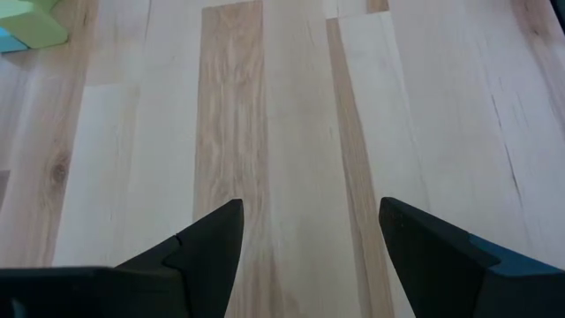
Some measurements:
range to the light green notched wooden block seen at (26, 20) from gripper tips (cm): 24
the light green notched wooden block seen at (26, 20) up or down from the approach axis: up
